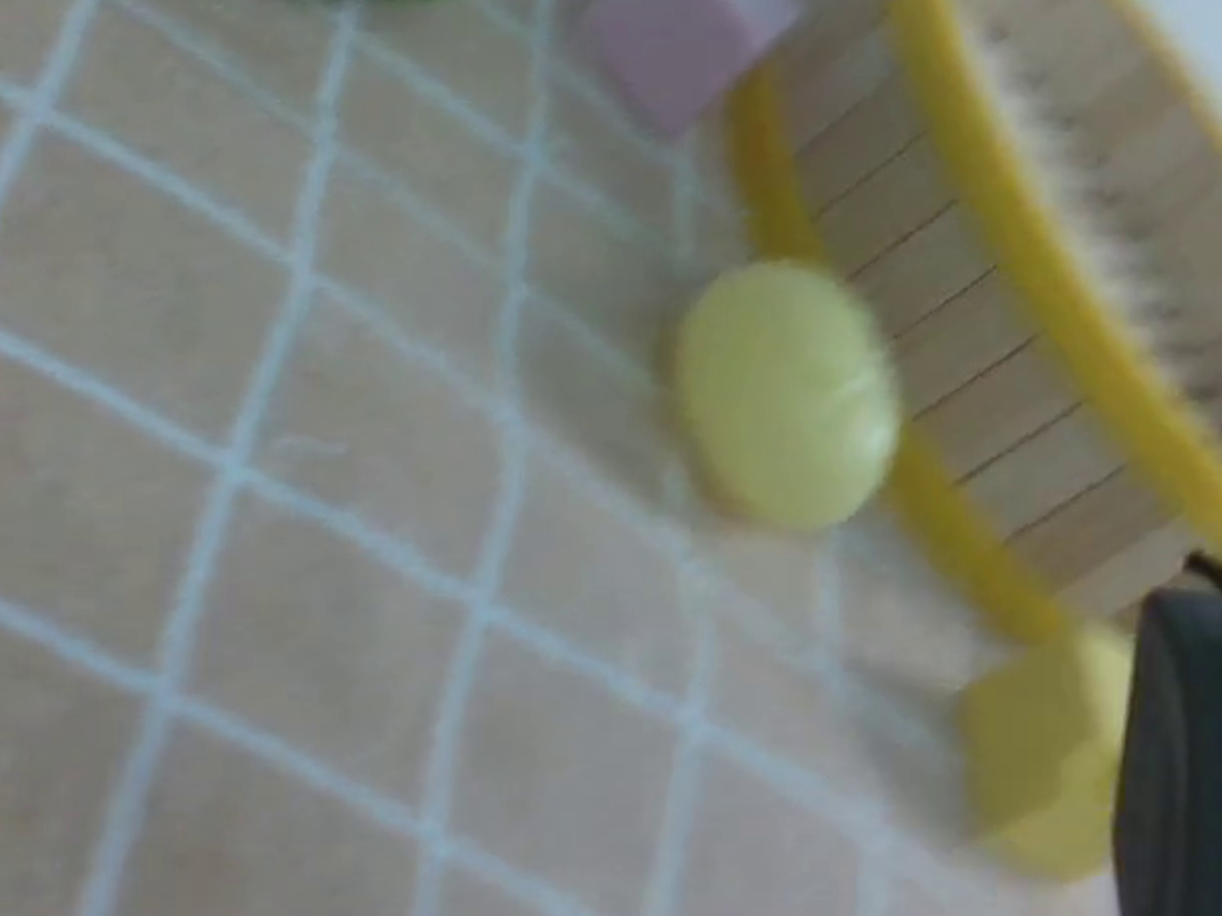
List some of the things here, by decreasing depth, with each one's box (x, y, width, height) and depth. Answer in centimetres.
- yellow block: [958, 626, 175, 254], 38.5 cm
- pale yellow ball: [672, 262, 230, 267], 35.9 cm

